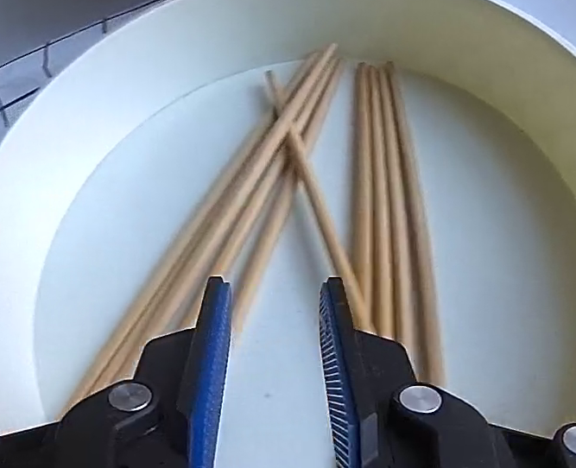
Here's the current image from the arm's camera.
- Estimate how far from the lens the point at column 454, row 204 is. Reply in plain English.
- The z-distance from the camera to the point at column 454, row 204 is 23.2 centimetres.
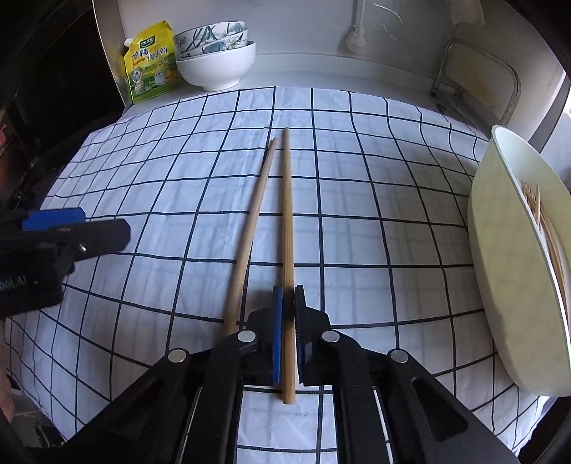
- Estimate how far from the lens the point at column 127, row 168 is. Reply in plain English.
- The z-distance from the camera to the point at column 127, row 168 is 19.7 centimetres.
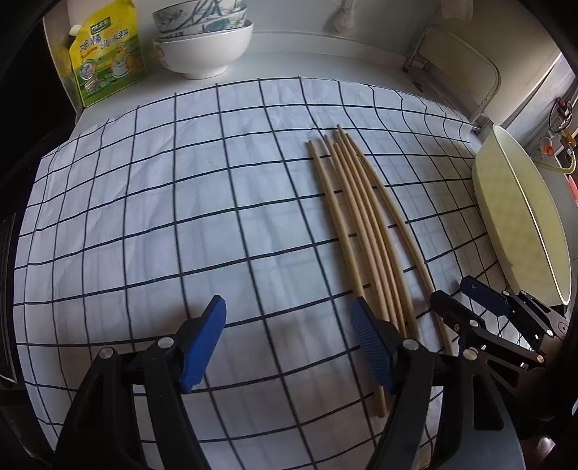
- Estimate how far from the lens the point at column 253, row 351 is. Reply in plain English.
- The z-distance from the camera to the point at column 253, row 351 is 12.3 centimetres.
